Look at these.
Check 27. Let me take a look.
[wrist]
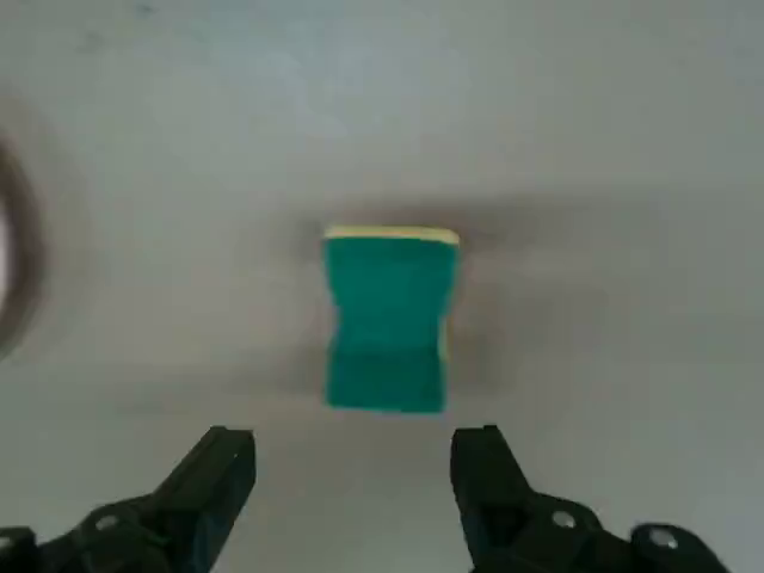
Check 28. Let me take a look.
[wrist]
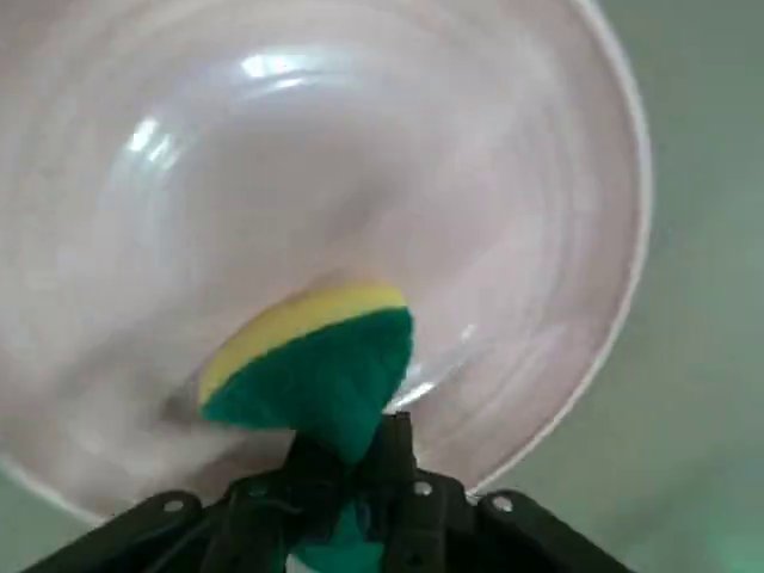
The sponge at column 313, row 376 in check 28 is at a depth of 14 centimeters.
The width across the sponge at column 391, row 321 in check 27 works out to 6 centimeters.
